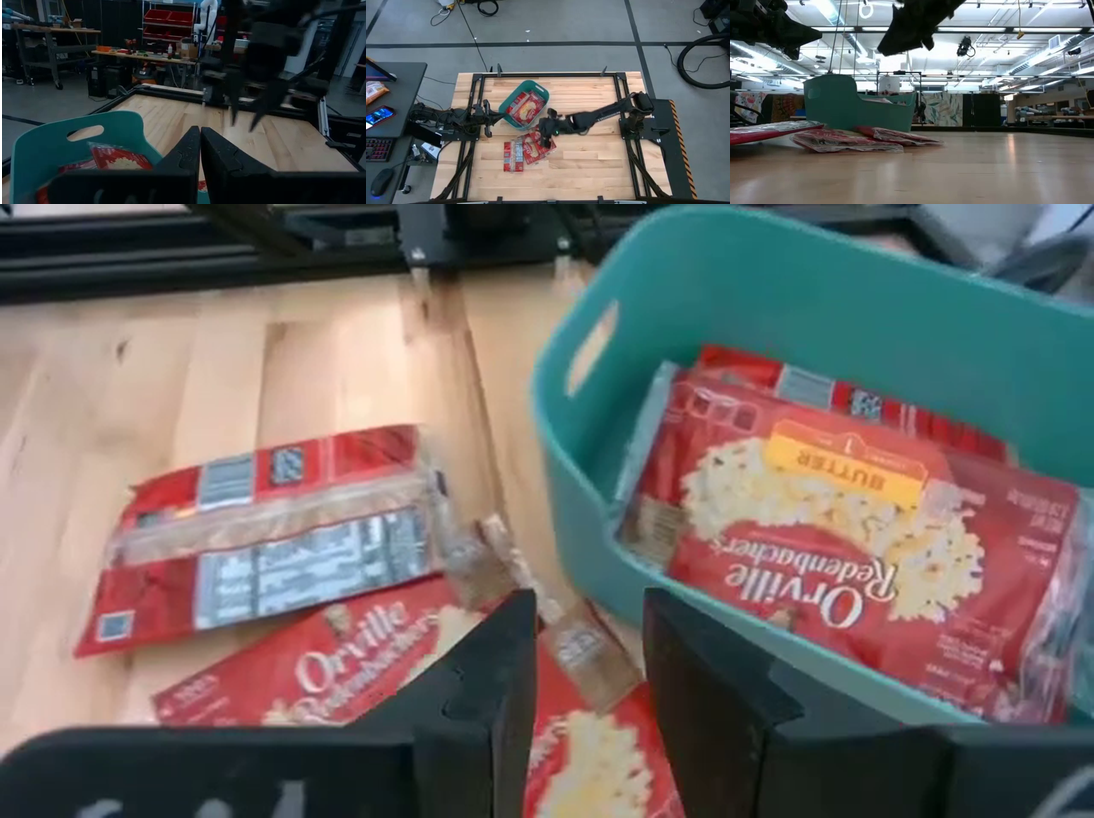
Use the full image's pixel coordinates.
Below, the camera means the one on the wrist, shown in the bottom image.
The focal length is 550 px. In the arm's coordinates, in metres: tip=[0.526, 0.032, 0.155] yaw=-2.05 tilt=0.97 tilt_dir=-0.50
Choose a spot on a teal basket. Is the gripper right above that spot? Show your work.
Teal basket: pixel (589, 443)
Spot straight below the gripper: (561, 752)
Gap right in the image ≈ 0.016 m
Gap up in the image ≈ 0.152 m
Image right, in the arm's axes = (cos(yaw), sin(yaw)) = (cos(-2.05), sin(-2.05)) = (-0.461, -0.887)
Image up, in the arm's axes = (-sin(yaw), cos(yaw)) = (0.887, -0.461)
Move = gap right × image right + gap up × image up = 0.016 × (-0.461, -0.887) + 0.152 × (0.887, -0.461) = (0.127, -0.084) m
New position = tip + move = (0.526, 0.032) + (0.127, -0.084) = (0.653, -0.052) m
Distance to move = √(0.127² + (-0.084)²) = 0.152 m
Lined up (within 0.02 m)? 0.152 ≥ 0.02, so no
